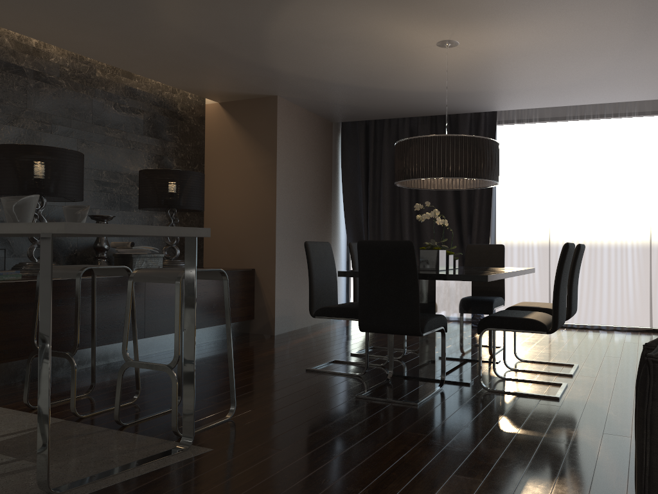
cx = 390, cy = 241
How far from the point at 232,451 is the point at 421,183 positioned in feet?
8.20

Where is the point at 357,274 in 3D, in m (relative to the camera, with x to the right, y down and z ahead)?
(-0.22, 0.22, 3.78)

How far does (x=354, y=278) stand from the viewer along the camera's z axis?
4854mm

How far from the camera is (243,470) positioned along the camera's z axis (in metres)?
2.32

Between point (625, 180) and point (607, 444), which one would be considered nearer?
point (607, 444)

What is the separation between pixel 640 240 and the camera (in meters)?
6.39

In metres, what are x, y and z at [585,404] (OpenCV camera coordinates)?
(1.15, 0.97, 3.36)

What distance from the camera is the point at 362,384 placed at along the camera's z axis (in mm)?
3808

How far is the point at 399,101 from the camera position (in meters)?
6.12

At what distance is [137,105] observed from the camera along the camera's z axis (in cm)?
546

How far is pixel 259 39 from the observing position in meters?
4.32

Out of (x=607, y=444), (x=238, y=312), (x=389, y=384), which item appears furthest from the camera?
(x=238, y=312)

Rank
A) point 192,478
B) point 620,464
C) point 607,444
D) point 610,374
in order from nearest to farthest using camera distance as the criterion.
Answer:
point 192,478 → point 620,464 → point 607,444 → point 610,374

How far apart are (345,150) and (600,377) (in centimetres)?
451

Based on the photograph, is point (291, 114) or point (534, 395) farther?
point (291, 114)

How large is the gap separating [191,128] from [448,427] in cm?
458

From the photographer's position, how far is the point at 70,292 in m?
4.07

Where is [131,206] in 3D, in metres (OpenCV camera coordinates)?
(-2.48, -0.34, 5.40)

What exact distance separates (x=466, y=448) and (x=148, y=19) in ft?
11.5

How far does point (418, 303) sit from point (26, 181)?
2.90 metres

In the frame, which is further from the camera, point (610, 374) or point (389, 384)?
point (610, 374)

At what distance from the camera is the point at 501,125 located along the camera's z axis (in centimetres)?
690

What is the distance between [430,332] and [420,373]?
1.98 feet
